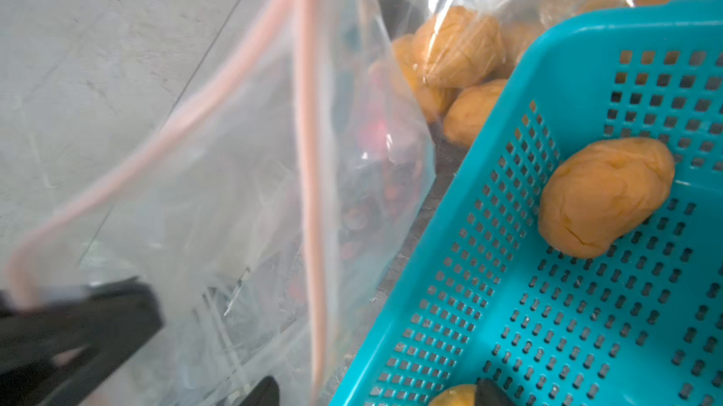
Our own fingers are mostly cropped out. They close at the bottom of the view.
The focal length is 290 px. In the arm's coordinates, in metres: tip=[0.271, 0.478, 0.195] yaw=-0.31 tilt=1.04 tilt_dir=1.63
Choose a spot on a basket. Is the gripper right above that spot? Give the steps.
Basket: pixel (642, 347)
Going straight down, the gripper lands at: (498, 387)
Offset right in the picture ≈ 0.095 m
Offset up in the picture ≈ 0.023 m
Picture right, in the arm's axes = (cos(yaw), sin(yaw)) = (cos(-0.31), sin(-0.31)) = (0.952, -0.305)
Picture up, in the arm's axes = (-sin(yaw), cos(yaw)) = (0.305, 0.952)
Move = offset right * picture right + offset up * picture up = 0.095 * (0.952, -0.305) + 0.023 * (0.305, 0.952) = (0.097, -0.007) m
Goal = tip + move = (0.271, 0.478) + (0.097, -0.007) = (0.368, 0.471) m
Distance to move = sqrt(0.097^2 + (-0.007)^2) = 0.097 m
Lined up (within 0.02 m)? 0.097 >= 0.02, so no
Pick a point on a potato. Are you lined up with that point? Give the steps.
Potato: pixel (608, 187)
Going straight down, the gripper lands at: (498, 387)
Offset right in the picture ≈ 0.098 m
Offset up in the picture ≈ 0.107 m
Picture right, in the arm's axes = (cos(yaw), sin(yaw)) = (cos(-0.31), sin(-0.31)) = (0.952, -0.305)
Picture up, in the arm's axes = (-sin(yaw), cos(yaw)) = (0.305, 0.952)
Move = offset right * picture right + offset up * picture up = 0.098 * (0.952, -0.305) + 0.107 * (0.305, 0.952) = (0.126, 0.072) m
Goal = tip + move = (0.271, 0.478) + (0.126, 0.072) = (0.397, 0.550) m
Distance to move = sqrt(0.126^2 + 0.072^2) = 0.145 m
Lined up (within 0.02 m)? 0.145 >= 0.02, so no
